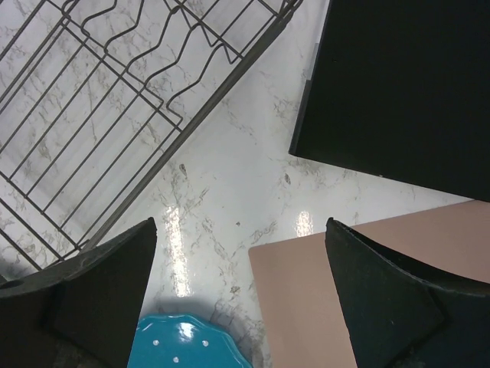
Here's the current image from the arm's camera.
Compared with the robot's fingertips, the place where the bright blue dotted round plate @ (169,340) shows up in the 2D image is lower.
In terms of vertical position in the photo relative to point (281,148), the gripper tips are further down.
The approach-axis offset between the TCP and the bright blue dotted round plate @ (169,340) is 0.5 inches.
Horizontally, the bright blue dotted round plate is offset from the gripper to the left.
